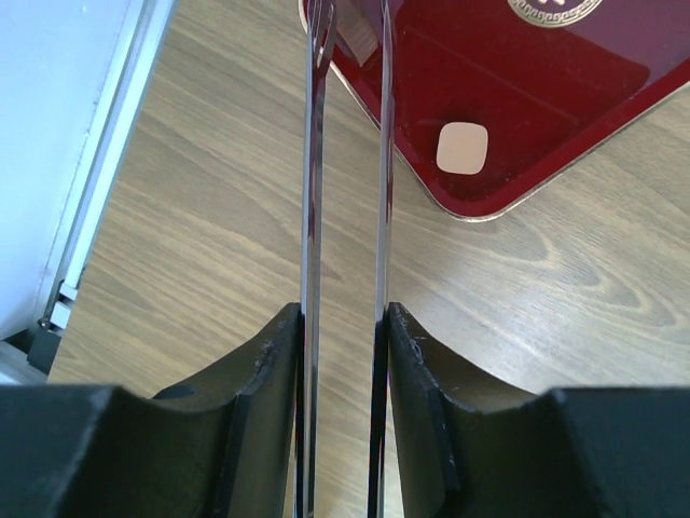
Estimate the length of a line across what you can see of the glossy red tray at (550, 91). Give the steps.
Real size ~ 13.1 cm
Edges: (396, 109), (647, 109)
Apparent size = 647 - 396 = 251 px
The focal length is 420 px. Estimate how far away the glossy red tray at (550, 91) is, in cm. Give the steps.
Depth = focal length * real size / apparent size = 420 * 13.1 / 251 = 21.9 cm
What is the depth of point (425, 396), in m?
0.08
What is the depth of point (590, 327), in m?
0.26
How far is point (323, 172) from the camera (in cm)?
26.5
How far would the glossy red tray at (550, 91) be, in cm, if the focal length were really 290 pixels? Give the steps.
Depth = focal length * real size / apparent size = 290 * 13.1 / 251 = 15.1 cm
